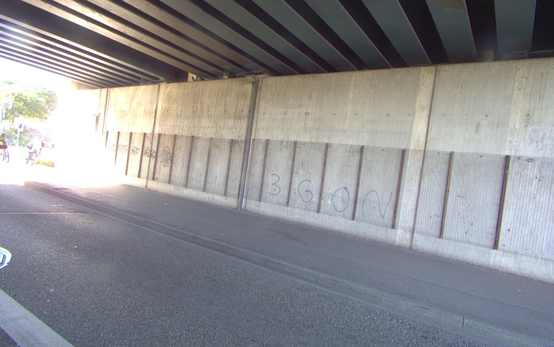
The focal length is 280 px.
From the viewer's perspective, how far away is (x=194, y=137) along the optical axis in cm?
1134

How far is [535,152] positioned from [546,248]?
1904mm

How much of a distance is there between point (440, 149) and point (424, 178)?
75 cm

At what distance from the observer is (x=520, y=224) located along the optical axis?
6088mm

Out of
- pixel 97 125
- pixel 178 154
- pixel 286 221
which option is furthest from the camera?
pixel 97 125

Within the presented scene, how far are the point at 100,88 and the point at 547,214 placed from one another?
69.4 feet

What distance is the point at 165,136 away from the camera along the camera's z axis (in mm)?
12285

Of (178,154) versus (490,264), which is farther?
(178,154)

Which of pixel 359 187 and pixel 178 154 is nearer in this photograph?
pixel 359 187

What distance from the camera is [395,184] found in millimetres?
7385

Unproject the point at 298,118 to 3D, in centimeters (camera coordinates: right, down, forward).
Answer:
(63, -191, 897)

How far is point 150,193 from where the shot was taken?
11.6 metres

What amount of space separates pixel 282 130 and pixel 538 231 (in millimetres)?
6741

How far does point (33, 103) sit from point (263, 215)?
6744 cm

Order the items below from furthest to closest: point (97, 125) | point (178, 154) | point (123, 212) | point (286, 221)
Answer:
point (97, 125)
point (178, 154)
point (286, 221)
point (123, 212)

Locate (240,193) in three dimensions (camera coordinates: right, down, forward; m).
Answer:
(-1.29, 0.39, 9.81)

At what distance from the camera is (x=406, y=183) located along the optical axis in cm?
726

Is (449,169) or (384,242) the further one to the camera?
(384,242)

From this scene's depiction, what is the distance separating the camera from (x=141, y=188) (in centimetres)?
1290

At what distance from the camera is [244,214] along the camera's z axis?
30.8 ft

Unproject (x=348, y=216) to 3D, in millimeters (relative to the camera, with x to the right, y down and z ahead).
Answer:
(1968, 941, 7970)

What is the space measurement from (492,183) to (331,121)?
4.20 meters

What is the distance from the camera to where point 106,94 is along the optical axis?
15.0 m
